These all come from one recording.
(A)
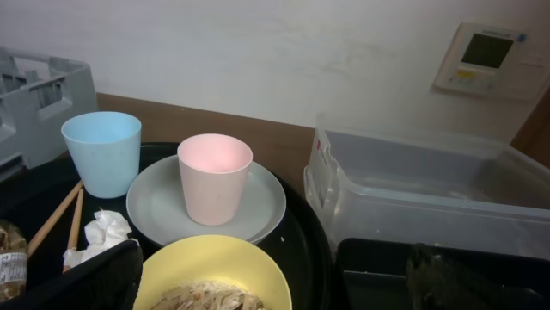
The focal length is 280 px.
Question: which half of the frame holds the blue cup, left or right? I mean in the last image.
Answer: left

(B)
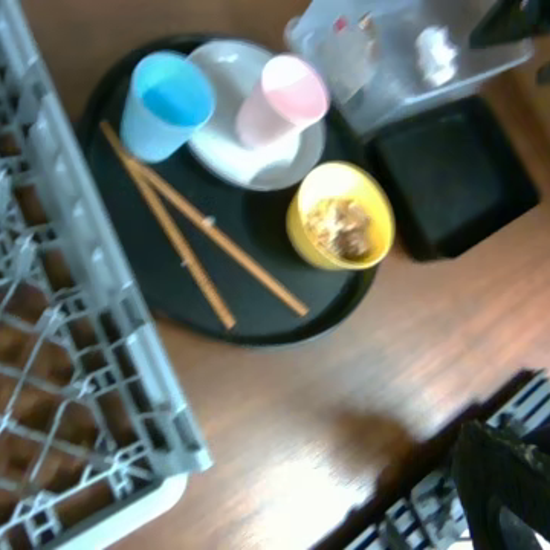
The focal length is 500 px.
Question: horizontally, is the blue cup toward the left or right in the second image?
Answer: left

